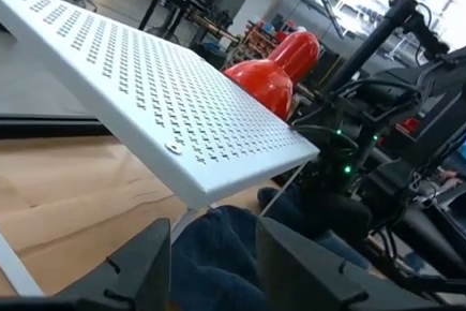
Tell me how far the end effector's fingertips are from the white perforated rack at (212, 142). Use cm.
About 11 centimetres straight-line.
